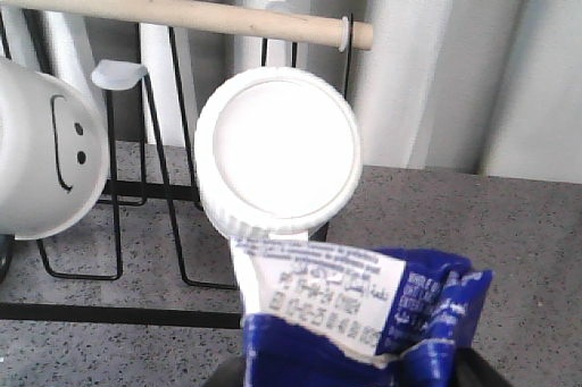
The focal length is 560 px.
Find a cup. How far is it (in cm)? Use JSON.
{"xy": [53, 141], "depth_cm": 26.2}
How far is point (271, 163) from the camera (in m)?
0.253
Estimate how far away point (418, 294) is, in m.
0.106
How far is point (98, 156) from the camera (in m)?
0.306
